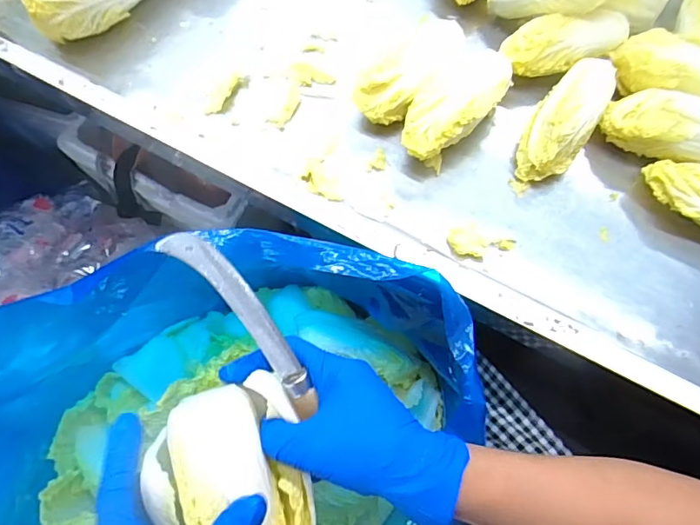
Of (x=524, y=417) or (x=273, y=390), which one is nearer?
(x=273, y=390)

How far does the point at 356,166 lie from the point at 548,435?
11.18 inches

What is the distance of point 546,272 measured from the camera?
0.388 m

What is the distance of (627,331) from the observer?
1.227 ft

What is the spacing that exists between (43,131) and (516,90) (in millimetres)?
959

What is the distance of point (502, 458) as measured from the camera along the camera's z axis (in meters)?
0.288

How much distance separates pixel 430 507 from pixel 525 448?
16.5 centimetres

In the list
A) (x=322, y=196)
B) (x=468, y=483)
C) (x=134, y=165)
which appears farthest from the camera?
(x=134, y=165)

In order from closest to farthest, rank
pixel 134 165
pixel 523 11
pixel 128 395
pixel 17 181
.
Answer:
pixel 523 11 → pixel 128 395 → pixel 134 165 → pixel 17 181

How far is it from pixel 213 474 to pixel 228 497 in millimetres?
16

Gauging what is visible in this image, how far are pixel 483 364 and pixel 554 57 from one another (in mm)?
282

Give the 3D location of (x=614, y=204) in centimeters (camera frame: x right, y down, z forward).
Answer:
(22.6, -4.9, 40.6)

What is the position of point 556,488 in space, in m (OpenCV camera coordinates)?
(0.121, 0.132, 0.280)

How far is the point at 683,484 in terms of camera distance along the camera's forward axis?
289 mm

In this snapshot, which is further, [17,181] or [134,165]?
[17,181]

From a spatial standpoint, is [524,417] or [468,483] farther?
[524,417]

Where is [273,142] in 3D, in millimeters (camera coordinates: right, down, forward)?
(-67, -107, 435)

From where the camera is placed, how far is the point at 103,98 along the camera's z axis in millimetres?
435

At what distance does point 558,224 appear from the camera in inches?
15.72

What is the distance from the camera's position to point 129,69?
0.476 m

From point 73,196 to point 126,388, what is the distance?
23.66 inches

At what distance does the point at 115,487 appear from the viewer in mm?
297

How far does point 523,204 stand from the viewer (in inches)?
16.16
